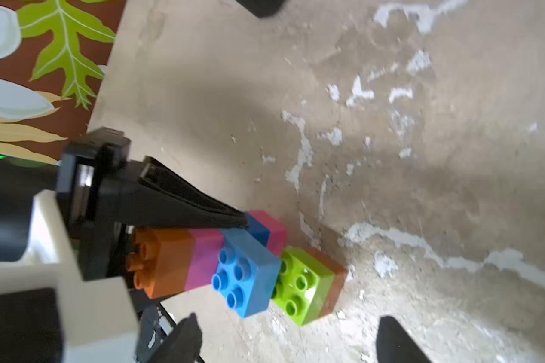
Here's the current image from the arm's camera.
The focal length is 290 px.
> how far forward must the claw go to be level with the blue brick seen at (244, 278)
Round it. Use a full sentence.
The gripper's remaining advance to be level with the blue brick seen at (244, 278) is 2 inches.
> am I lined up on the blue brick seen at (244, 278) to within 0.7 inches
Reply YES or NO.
NO.
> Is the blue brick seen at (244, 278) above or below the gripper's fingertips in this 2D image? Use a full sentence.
The blue brick seen at (244, 278) appears above the gripper's fingertips in the 2D image.
